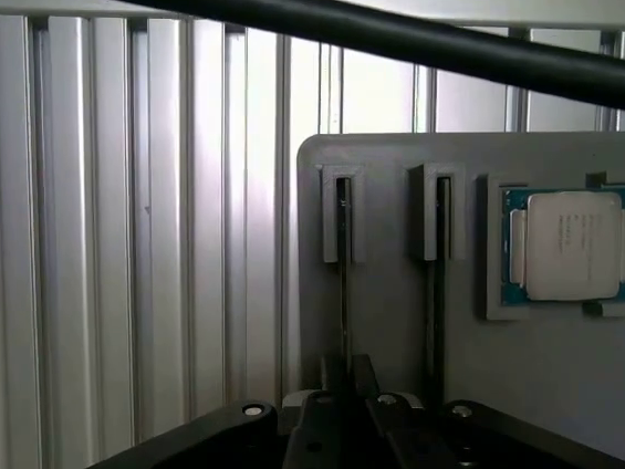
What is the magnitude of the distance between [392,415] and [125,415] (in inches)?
5.37

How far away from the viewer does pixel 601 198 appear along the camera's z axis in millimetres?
167

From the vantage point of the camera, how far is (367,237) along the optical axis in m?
0.178

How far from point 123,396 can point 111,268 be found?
0.185ft

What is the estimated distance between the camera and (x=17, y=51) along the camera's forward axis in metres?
0.180

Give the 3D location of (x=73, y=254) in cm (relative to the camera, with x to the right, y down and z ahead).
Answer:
(-10.2, 0.9, 18.4)

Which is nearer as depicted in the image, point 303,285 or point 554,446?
point 554,446

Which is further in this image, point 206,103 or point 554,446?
point 206,103

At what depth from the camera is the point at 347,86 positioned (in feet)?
0.601

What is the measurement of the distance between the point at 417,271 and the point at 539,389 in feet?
0.245

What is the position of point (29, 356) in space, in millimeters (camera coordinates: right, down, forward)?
(-123, 53, 185)

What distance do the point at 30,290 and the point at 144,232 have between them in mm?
55

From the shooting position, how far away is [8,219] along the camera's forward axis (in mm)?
183

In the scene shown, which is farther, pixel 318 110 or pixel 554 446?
pixel 318 110

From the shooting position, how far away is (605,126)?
0.186m

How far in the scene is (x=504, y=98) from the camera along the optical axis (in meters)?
0.185

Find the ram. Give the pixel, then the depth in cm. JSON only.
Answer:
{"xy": [344, 296], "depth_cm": 17.4}

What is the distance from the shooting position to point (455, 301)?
181 millimetres
